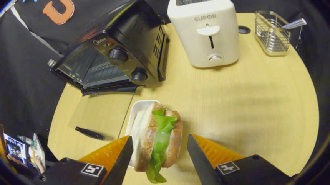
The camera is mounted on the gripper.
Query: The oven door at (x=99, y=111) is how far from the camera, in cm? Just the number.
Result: 35.9
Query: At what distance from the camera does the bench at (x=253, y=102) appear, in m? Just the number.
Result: 0.197
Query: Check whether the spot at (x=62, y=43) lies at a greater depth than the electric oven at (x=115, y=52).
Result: yes
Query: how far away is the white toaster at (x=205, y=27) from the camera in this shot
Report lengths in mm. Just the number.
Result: 174
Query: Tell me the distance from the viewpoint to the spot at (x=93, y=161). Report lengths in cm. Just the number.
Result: 7.7
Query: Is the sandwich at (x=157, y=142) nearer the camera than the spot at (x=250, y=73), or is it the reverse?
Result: sandwich at (x=157, y=142)
